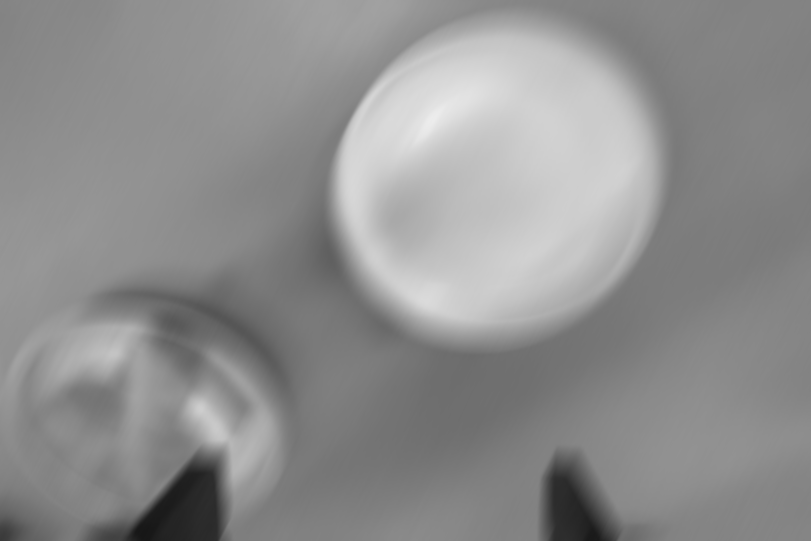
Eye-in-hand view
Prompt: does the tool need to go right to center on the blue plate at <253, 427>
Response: no

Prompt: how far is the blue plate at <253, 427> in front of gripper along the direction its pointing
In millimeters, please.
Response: 259

